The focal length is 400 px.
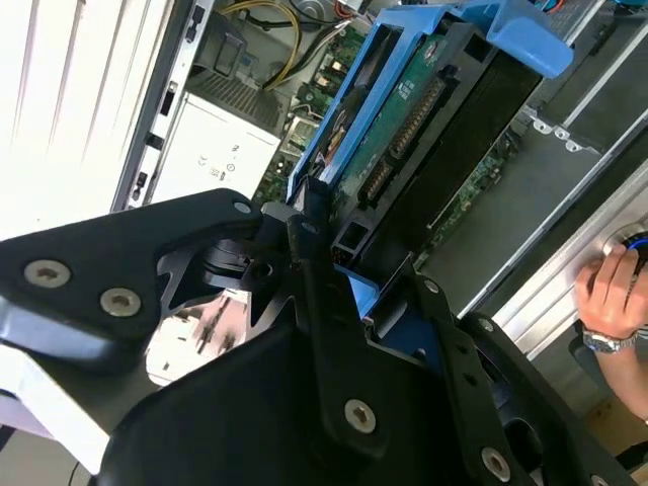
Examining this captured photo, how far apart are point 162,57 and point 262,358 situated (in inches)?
10.44

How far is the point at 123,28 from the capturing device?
1.371ft

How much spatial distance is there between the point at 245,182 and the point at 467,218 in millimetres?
294

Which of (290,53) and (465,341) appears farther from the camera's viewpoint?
(290,53)

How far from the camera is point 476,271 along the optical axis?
16.43 inches

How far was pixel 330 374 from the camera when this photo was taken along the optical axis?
2.79 inches

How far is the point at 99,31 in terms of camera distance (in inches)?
16.47

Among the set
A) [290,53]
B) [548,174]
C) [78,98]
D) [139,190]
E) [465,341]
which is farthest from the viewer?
[78,98]

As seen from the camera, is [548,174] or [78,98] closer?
[548,174]

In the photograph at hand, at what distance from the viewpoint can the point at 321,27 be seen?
0.405 m

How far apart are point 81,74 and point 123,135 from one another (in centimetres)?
20.8

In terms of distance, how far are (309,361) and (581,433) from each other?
0.068m

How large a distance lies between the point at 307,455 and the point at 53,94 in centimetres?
52.9

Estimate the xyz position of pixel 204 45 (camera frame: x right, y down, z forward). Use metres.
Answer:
(-0.083, -0.137, 0.280)

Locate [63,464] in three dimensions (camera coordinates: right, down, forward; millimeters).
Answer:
(-835, 722, 1276)

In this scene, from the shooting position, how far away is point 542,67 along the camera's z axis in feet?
0.323

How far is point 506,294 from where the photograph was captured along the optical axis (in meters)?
0.378

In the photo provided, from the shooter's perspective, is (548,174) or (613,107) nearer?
(613,107)

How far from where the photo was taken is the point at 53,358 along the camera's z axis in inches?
2.56

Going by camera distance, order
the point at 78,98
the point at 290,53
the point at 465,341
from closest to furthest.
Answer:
the point at 465,341 → the point at 290,53 → the point at 78,98

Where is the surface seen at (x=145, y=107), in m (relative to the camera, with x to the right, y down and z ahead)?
(-0.129, -0.096, 0.290)

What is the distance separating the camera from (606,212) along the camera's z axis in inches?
20.93

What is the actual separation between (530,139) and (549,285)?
257 millimetres
